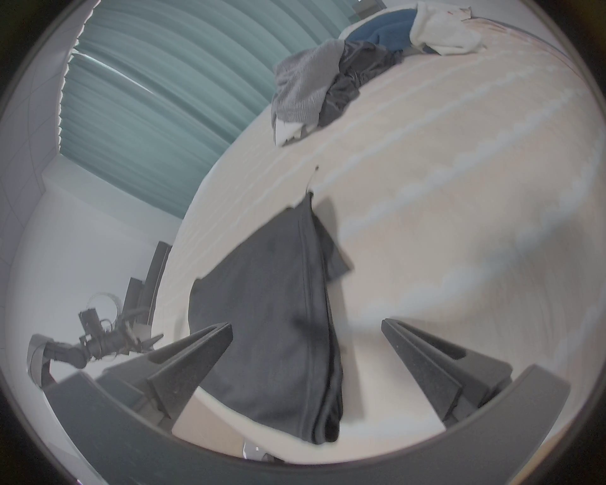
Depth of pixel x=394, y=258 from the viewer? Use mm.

About 106 mm from the camera.

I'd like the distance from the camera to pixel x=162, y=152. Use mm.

Around 1294 mm.

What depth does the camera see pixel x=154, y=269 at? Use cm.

It's about 177.3 cm away.

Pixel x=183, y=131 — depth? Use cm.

Its depth is about 117.9 cm.

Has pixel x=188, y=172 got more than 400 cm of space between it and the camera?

nope

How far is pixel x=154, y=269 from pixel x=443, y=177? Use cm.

It comes to 277.7 cm.

